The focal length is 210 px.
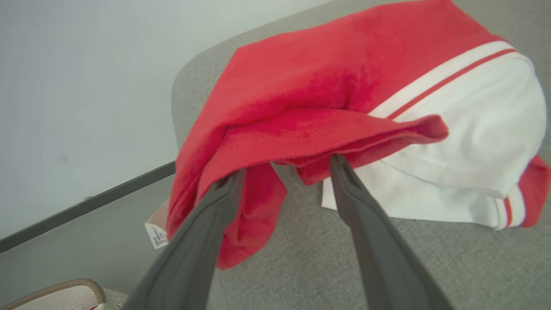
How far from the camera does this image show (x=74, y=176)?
0.54 metres

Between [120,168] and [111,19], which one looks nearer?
[111,19]

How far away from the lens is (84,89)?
1.251 ft

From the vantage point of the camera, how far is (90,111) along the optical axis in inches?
16.53

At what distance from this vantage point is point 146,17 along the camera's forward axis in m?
0.32

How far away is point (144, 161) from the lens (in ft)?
1.96

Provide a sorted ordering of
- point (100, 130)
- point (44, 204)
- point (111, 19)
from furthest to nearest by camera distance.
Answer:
point (44, 204), point (100, 130), point (111, 19)

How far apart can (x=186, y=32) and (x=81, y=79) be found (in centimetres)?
20.8

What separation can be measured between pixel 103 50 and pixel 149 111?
0.500 feet

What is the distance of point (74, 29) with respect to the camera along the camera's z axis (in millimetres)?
302

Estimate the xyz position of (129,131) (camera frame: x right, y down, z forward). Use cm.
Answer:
(-35.1, -5.0, 49.8)

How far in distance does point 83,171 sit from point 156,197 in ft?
0.68

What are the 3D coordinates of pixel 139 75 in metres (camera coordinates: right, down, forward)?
(-0.261, -0.147, 0.397)

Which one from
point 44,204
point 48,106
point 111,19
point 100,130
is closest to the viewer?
point 111,19

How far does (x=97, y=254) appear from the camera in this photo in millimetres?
503

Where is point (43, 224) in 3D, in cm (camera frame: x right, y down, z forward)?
(-62.8, 19.3, 53.4)

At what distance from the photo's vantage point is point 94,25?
0.31 meters

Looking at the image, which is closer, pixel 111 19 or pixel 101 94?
pixel 111 19

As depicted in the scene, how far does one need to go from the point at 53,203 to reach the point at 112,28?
565 mm

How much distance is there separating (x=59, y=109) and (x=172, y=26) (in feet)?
0.93

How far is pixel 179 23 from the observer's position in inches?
13.72

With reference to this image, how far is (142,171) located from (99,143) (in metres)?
0.15
